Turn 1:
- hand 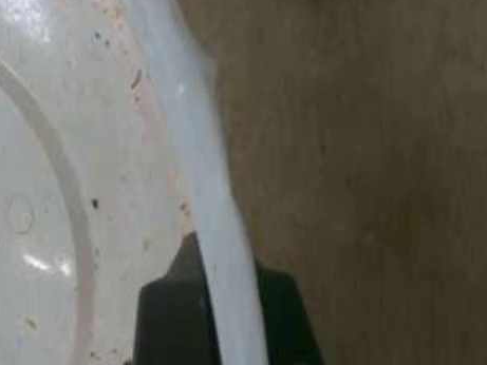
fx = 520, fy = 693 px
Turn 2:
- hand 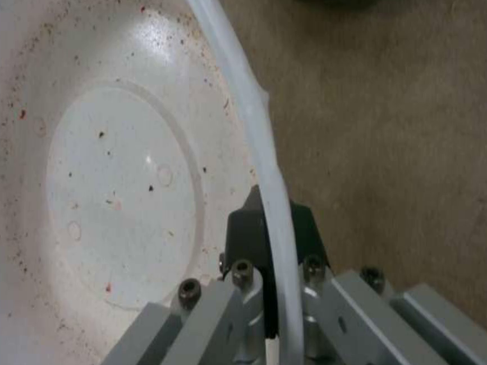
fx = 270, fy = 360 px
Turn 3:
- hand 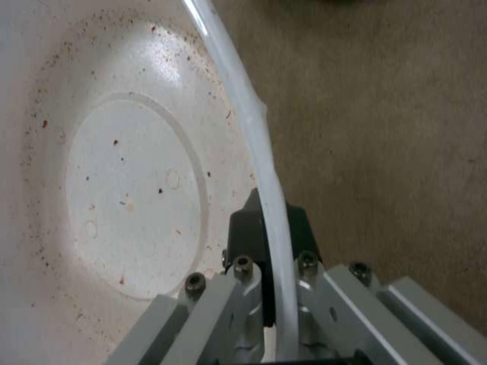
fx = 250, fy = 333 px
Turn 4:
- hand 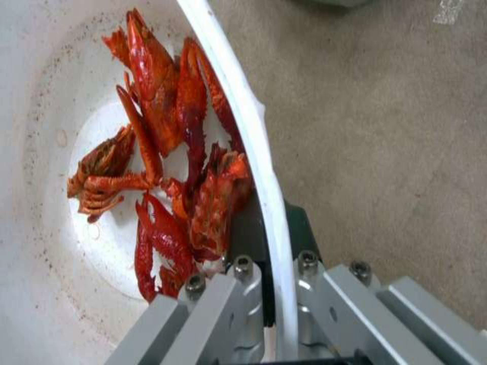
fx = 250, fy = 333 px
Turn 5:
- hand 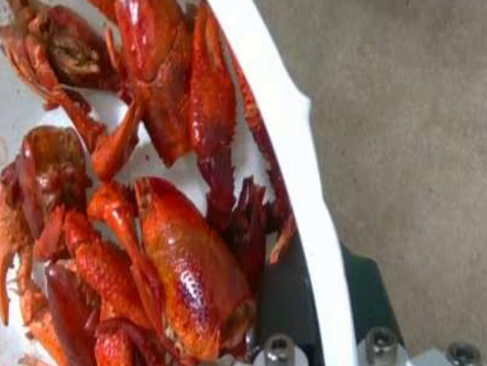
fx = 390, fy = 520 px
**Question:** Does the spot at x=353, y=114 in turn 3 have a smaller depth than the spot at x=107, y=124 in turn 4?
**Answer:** No.

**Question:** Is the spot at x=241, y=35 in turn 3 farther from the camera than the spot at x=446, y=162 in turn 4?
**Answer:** Yes.

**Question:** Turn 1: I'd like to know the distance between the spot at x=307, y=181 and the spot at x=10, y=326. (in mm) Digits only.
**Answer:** 627

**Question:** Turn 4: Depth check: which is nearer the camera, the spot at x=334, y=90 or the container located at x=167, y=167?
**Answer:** container located at x=167, y=167

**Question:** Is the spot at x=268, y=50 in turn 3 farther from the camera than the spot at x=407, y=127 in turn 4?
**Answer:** Yes.

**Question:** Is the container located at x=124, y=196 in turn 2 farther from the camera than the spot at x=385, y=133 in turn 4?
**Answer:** No.

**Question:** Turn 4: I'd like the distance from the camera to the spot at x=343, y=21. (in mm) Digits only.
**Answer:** 675

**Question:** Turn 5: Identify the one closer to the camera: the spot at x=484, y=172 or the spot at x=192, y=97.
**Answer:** spot at x=192, y=97

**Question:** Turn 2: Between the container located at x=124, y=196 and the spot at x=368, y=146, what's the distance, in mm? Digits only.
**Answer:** 633

